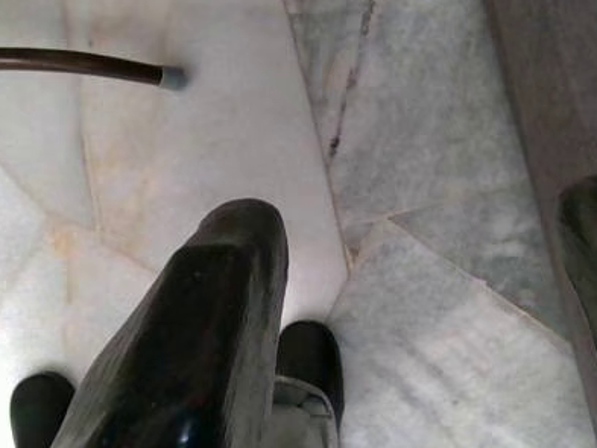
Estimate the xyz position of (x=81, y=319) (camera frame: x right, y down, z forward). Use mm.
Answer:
(-231, 102, 682)

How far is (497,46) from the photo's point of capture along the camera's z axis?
67.0 cm

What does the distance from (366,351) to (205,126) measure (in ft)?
0.989

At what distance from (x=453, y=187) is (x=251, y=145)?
227 mm

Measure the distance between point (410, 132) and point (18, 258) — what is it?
449mm

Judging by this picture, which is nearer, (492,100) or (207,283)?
(207,283)

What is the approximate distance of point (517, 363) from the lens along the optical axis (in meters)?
0.638

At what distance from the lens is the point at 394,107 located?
0.674 metres

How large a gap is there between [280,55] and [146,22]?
15.9 centimetres

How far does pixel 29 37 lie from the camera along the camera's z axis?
71.4 cm

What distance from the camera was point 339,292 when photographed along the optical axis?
0.660 meters

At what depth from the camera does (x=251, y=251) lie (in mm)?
78

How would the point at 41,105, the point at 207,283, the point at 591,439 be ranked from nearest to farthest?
the point at 207,283 < the point at 591,439 < the point at 41,105

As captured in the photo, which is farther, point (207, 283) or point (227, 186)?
point (227, 186)

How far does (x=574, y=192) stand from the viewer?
0.313 feet

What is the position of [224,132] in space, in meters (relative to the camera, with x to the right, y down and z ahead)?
(-0.082, -0.101, 0.687)

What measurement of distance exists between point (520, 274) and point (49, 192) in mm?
520

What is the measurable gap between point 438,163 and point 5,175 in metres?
0.477

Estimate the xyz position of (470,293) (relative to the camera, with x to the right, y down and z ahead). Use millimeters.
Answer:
(184, 74, 648)

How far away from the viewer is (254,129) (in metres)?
0.684

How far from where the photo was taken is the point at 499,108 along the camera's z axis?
0.664 meters

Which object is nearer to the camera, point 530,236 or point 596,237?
point 596,237

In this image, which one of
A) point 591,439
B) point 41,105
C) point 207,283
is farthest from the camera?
point 41,105
